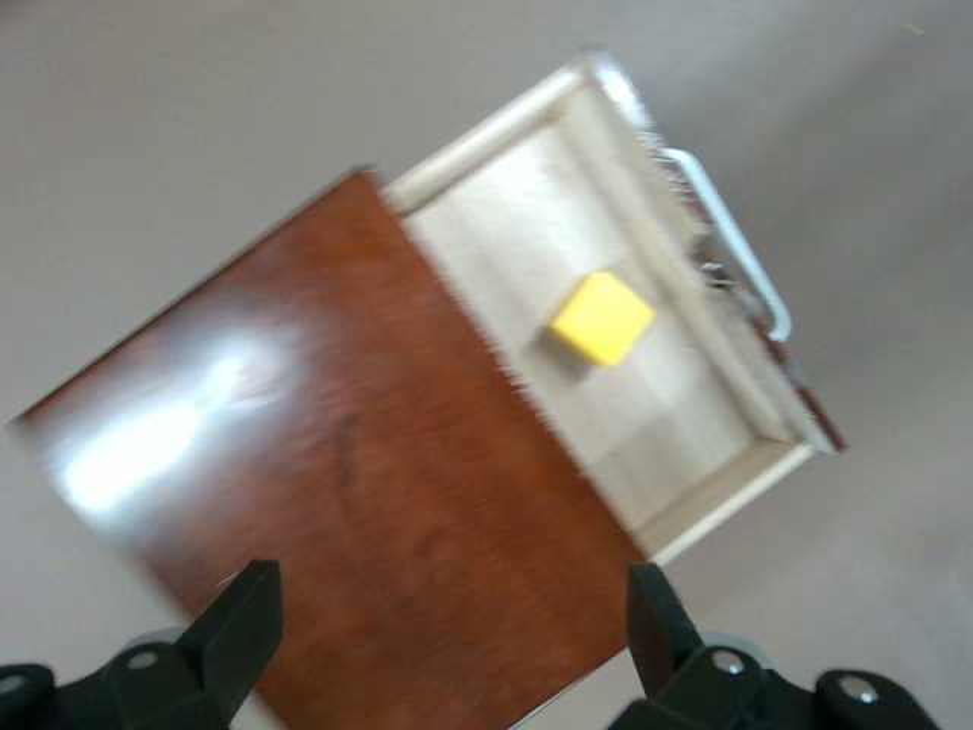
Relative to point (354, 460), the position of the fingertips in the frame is lower.
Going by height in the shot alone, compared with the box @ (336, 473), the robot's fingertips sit lower.
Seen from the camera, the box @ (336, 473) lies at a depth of 36 centimeters.
